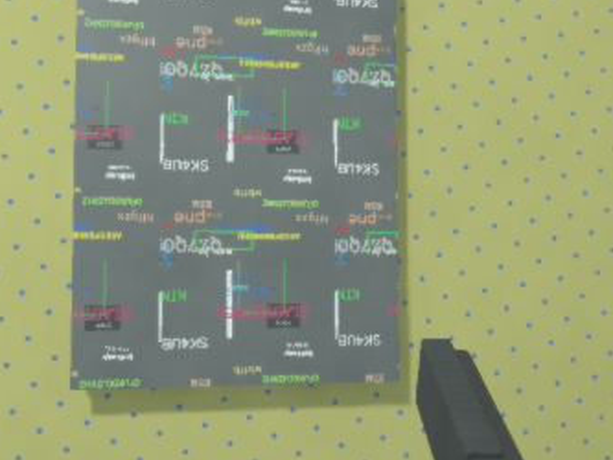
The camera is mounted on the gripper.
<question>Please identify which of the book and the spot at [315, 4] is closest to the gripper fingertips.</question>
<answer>The book.</answer>
